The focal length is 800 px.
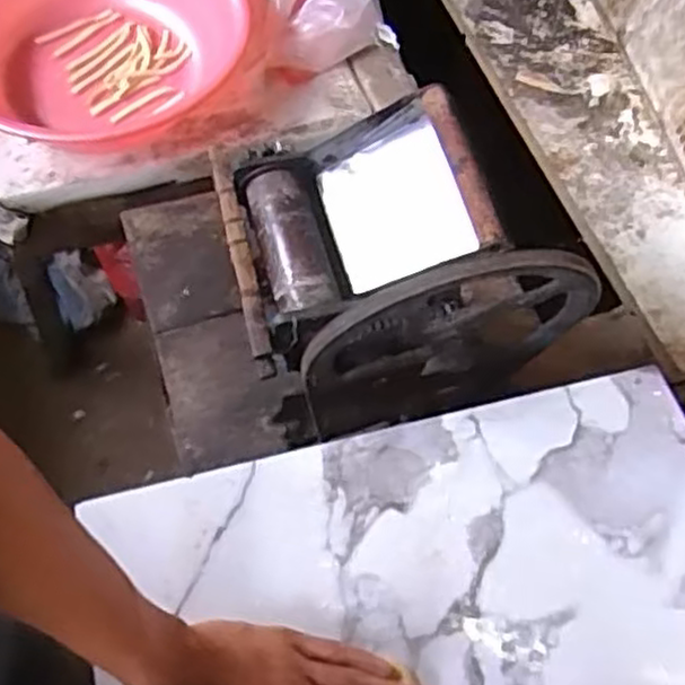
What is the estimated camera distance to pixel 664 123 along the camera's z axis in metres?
1.131

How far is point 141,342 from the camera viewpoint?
1.525m

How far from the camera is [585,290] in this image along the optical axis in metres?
0.686

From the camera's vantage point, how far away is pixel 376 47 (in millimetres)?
1137

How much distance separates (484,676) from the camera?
591 mm

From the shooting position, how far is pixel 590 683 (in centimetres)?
60.0

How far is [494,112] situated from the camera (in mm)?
1161

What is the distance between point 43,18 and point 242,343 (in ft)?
2.081

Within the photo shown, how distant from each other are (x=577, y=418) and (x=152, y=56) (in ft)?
2.531

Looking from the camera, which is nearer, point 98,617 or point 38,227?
point 98,617

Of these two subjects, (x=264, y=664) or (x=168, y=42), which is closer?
(x=264, y=664)

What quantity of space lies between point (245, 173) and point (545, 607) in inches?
17.30

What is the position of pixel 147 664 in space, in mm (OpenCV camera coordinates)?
(-115, 184, 488)

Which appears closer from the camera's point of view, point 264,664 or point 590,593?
point 264,664

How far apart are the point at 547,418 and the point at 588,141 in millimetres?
569

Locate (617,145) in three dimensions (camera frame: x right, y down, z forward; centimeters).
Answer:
(38.1, -27.9, 111.4)

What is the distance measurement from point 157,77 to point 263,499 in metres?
0.696

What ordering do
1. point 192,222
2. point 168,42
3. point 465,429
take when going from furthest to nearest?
point 168,42, point 192,222, point 465,429

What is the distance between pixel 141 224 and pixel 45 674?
0.524 meters

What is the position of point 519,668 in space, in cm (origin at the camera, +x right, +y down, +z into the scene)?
(12.0, 22.1, 59.7)

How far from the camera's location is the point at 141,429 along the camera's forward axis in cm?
147.8

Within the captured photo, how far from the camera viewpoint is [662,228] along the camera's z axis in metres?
1.052

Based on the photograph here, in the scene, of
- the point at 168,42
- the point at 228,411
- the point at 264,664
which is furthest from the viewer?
the point at 168,42
